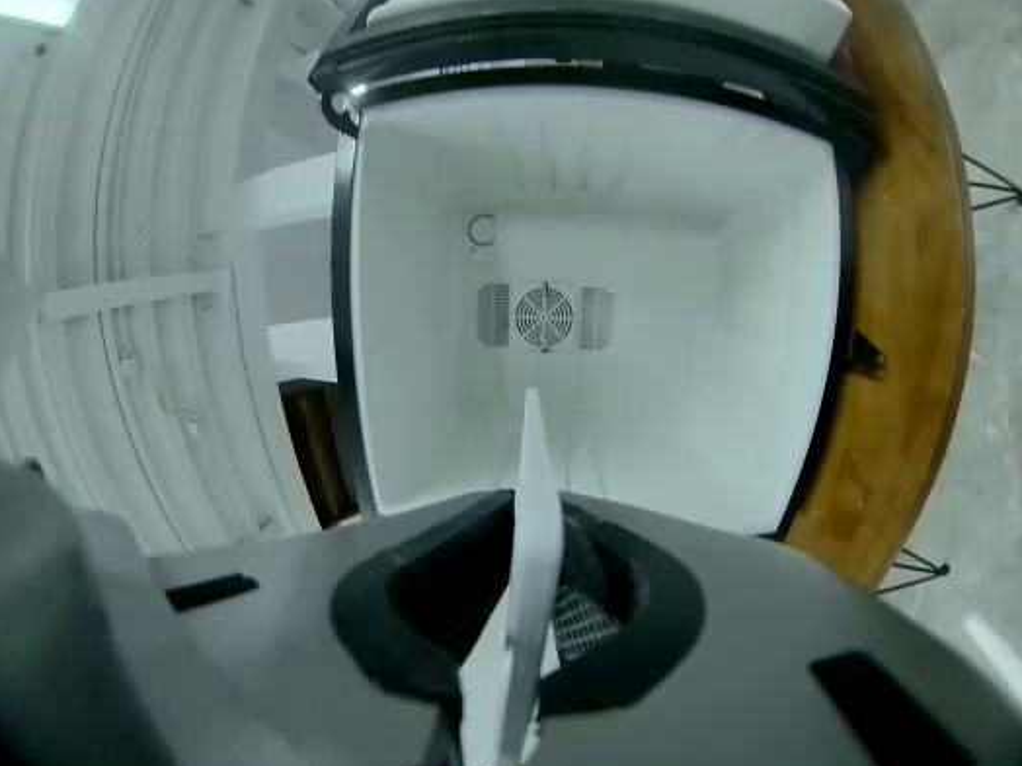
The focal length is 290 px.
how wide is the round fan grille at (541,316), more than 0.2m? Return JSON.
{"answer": false}

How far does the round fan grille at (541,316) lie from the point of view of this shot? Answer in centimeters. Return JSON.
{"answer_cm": 42.2}

